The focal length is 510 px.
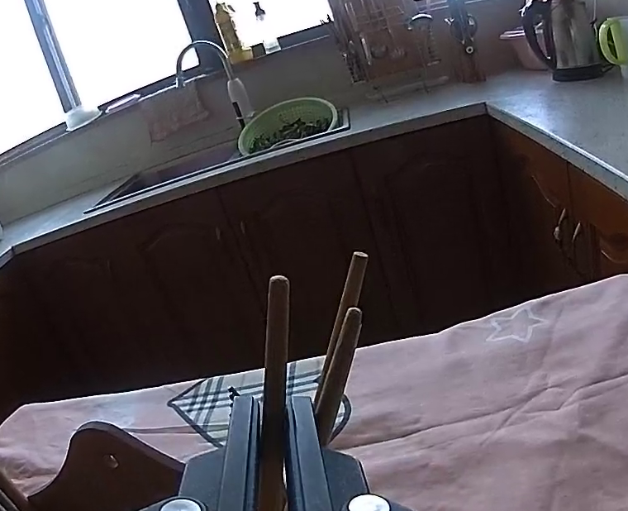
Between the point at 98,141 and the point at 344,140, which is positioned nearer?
the point at 344,140

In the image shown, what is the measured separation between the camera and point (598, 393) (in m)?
0.332

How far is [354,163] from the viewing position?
1249mm

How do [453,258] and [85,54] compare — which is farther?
[85,54]

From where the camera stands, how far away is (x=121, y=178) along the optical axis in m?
1.796

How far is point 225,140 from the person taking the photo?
1.718m

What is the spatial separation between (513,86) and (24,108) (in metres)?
1.832

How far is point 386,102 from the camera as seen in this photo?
1.508 m

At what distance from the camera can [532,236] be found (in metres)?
1.069

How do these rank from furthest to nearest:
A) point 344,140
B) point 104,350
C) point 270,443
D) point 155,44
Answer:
point 155,44
point 104,350
point 344,140
point 270,443

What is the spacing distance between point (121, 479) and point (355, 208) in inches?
45.40

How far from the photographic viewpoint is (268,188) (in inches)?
50.19

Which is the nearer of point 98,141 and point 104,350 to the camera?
point 104,350

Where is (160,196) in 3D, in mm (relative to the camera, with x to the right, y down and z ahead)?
(-398, -157, 1284)

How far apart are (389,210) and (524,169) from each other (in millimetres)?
385

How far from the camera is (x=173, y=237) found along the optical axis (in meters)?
1.323

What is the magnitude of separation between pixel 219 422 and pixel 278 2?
1.631m

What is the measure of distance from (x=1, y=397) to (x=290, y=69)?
4.464 feet

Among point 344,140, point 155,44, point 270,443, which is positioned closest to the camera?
point 270,443

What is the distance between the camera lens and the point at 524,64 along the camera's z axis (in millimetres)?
1469

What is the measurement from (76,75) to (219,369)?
1.288 meters

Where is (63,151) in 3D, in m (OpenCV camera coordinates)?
(-0.966, -0.416, 1.784)

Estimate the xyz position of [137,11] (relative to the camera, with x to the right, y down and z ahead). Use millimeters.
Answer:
(-643, -930, 1684)
